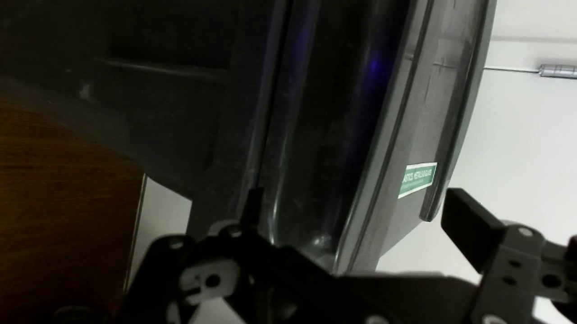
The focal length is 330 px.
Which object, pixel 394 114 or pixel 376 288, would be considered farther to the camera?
pixel 394 114

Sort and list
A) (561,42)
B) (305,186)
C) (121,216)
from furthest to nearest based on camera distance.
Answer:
(121,216) → (561,42) → (305,186)

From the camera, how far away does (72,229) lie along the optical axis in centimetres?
101.0

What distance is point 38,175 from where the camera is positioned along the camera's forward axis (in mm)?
902

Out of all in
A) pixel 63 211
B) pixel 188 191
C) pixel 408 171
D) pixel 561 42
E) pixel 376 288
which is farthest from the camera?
pixel 63 211

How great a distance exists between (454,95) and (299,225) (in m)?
0.335

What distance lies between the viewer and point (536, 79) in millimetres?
574

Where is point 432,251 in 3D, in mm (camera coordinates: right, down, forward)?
(271, 169, 636)

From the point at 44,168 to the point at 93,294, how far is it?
1.586 feet

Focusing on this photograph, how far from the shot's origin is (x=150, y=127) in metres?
0.279

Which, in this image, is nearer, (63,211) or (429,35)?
(429,35)

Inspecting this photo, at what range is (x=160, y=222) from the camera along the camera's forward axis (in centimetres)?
113.9

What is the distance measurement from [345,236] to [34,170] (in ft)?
3.292

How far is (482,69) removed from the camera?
0.476 m

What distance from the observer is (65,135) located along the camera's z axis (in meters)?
0.929

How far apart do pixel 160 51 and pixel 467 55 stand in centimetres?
37.9

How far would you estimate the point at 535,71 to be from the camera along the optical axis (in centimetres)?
57.7

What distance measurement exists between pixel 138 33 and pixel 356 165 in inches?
8.63

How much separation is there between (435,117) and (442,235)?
0.334 m

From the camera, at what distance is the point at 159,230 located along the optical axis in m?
1.141

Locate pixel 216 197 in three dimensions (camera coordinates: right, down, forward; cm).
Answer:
(-4.5, 2.1, 20.1)

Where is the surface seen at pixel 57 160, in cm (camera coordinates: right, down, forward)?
(-65.5, -0.9, 92.9)

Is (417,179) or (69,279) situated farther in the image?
(69,279)
